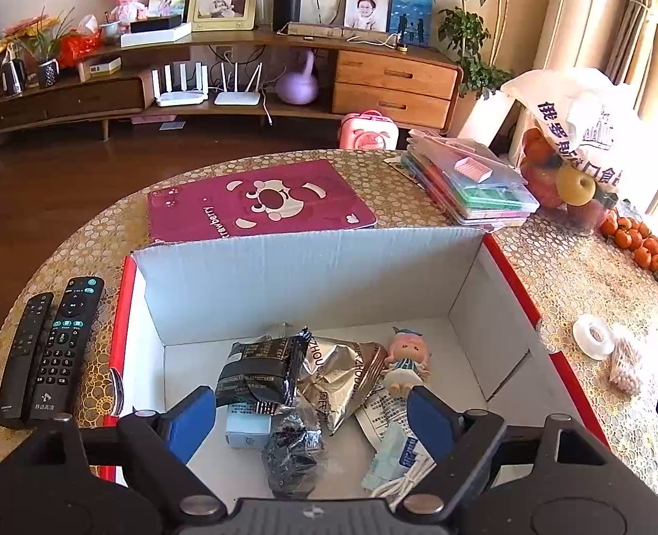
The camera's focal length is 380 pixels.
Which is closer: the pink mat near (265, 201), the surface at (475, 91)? the pink mat near (265, 201)
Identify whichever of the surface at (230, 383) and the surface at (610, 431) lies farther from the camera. the surface at (610, 431)
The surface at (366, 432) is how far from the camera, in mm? 264 mm
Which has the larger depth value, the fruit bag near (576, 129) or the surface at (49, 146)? the surface at (49, 146)
